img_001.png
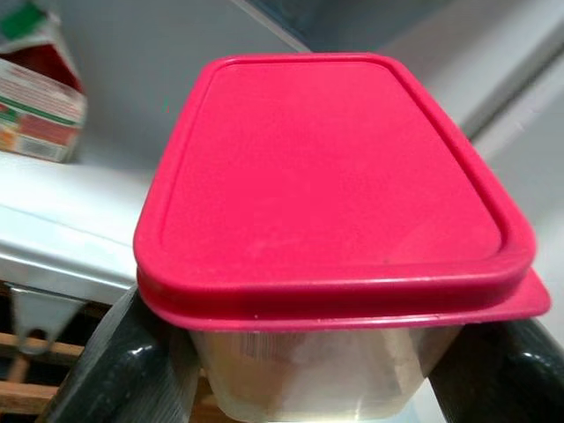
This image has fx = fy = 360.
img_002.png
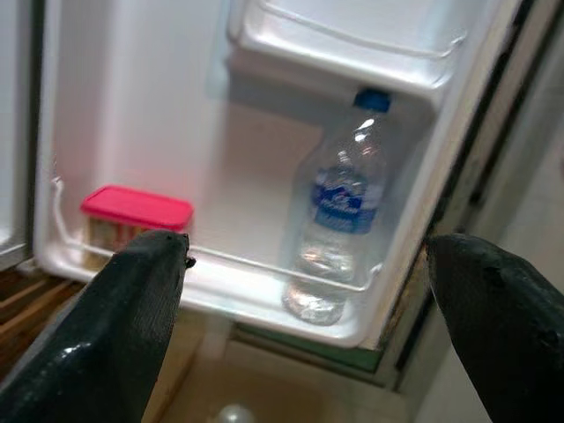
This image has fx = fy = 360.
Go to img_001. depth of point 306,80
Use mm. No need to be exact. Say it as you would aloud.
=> ninety-three millimetres
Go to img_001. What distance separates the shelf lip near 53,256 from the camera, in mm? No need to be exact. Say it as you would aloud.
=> two hundred seventeen millimetres
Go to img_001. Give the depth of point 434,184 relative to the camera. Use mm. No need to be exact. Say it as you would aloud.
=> sixty-four millimetres
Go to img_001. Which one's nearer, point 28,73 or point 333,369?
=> point 333,369
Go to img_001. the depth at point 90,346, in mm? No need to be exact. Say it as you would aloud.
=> sixty millimetres
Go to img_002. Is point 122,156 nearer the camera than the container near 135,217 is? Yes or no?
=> no
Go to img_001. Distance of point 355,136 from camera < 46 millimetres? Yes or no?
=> no
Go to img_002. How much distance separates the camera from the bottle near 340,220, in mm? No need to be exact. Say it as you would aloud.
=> two hundred ninety-six millimetres
